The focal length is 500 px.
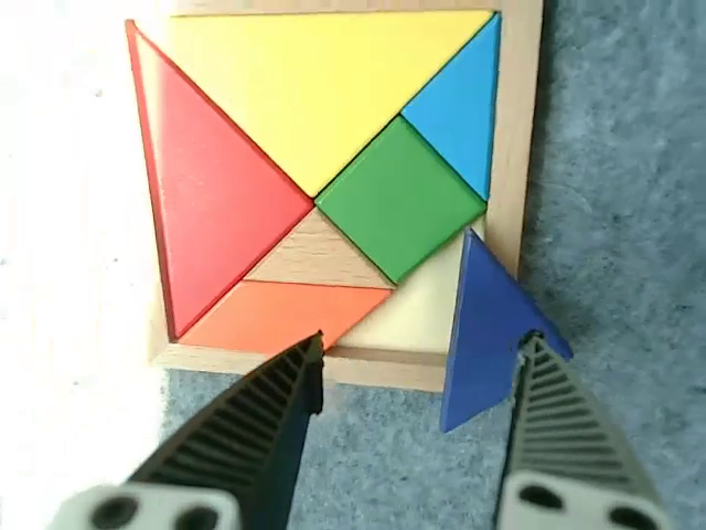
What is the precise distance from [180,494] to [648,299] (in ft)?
0.452

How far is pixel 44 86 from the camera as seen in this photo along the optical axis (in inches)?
6.13

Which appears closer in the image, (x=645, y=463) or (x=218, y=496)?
(x=218, y=496)

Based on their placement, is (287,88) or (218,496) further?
(287,88)

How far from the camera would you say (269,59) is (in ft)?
0.438

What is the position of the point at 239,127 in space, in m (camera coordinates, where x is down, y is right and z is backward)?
(-0.039, -0.032, -0.141)

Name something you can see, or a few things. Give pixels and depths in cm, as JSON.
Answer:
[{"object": "plain wood triangle", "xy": [318, 252], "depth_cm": 15.0}, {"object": "tray", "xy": [524, 166], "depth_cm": 13.4}, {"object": "red triangle", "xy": [211, 199], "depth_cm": 14.9}, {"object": "dark blue triangle", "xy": [491, 320], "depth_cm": 13.5}, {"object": "carpet", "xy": [618, 221], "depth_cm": 14.3}]

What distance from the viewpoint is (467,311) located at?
13.5 cm

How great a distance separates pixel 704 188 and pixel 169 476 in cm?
14.8

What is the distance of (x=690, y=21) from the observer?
124 mm

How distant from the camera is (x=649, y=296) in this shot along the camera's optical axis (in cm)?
14.9

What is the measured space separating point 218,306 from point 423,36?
0.100 m

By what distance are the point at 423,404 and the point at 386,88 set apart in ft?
0.343

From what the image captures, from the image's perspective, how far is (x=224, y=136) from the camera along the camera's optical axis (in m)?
0.142

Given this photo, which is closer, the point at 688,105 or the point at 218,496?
the point at 218,496

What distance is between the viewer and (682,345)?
0.152 m

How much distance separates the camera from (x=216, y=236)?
0.153 m

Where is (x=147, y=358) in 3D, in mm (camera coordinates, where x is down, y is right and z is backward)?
(34, -76, -185)
